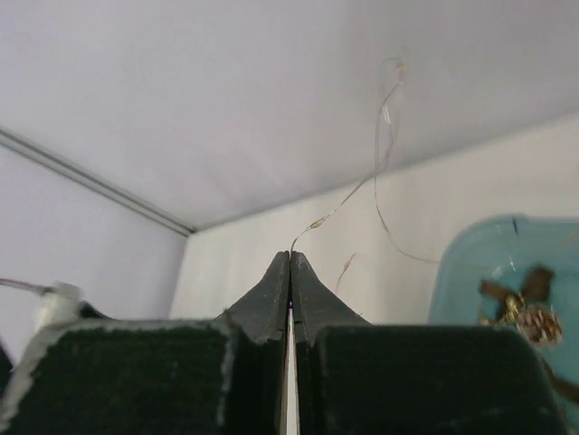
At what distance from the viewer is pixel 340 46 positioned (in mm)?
466

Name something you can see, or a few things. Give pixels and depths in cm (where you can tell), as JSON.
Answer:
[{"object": "thin wire string", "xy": [386, 119]}, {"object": "tray", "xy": [493, 249], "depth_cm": 44.8}]

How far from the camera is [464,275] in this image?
1.514 ft

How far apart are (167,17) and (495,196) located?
1.713ft

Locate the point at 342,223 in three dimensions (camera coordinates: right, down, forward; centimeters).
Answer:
(9.4, 0.7, 68.3)

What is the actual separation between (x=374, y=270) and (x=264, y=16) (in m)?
0.411

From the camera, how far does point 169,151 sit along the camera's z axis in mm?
704

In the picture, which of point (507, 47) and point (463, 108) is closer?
point (507, 47)

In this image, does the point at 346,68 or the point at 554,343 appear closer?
the point at 554,343

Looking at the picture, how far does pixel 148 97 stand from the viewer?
1.903 ft

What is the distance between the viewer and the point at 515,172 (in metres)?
0.521

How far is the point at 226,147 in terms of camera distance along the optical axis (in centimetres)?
67.4

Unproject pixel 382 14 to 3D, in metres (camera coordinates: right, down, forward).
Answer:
(0.107, -0.248, 0.423)

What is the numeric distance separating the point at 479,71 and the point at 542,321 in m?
0.327

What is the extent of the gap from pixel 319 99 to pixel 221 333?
1.816ft

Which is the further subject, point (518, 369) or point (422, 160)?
point (422, 160)

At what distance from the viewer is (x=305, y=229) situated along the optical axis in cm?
73.3

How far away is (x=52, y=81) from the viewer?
1.870 feet
